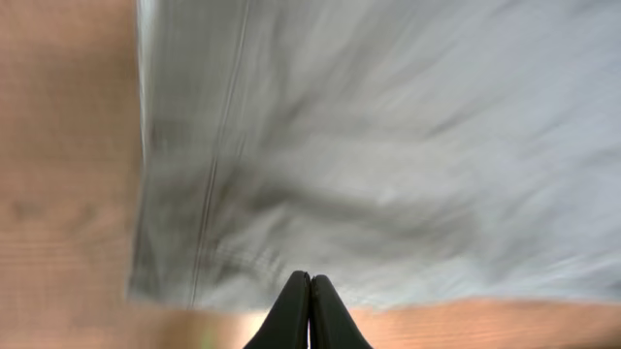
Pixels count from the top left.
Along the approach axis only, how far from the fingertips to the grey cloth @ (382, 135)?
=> 12.0 centimetres.
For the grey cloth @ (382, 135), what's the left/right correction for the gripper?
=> 4.5 centimetres right.
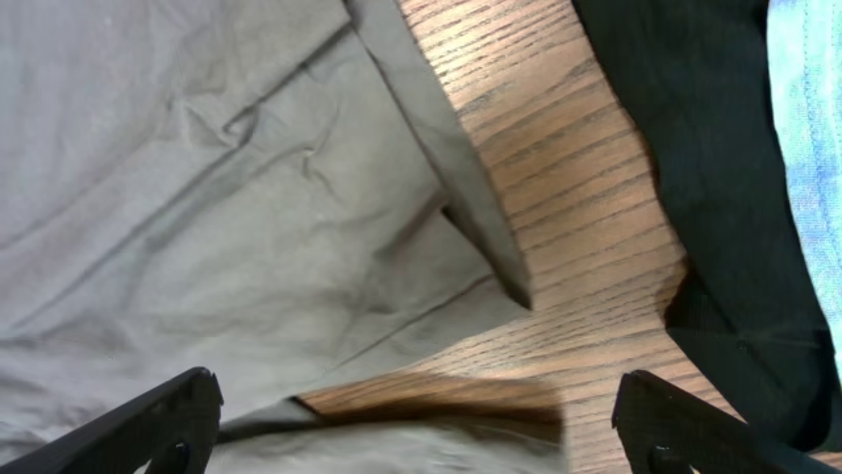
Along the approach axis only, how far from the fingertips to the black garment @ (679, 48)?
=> 9.6 centimetres.
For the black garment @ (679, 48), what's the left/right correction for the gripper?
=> 9.4 centimetres right.
